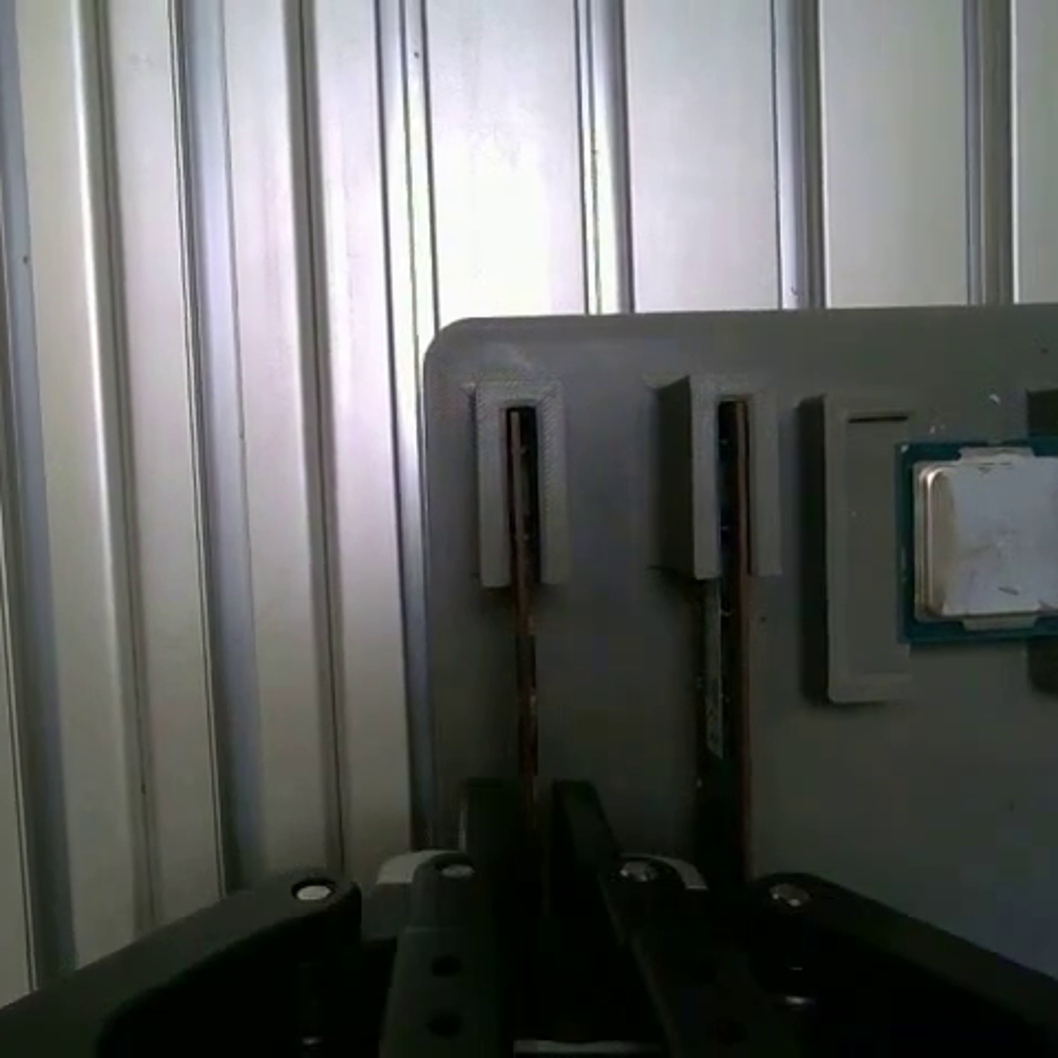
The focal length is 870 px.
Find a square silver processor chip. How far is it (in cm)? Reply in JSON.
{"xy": [999, 512], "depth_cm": 15.7}
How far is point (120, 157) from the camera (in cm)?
16.9
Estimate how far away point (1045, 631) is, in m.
0.162
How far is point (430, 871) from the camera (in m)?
0.115
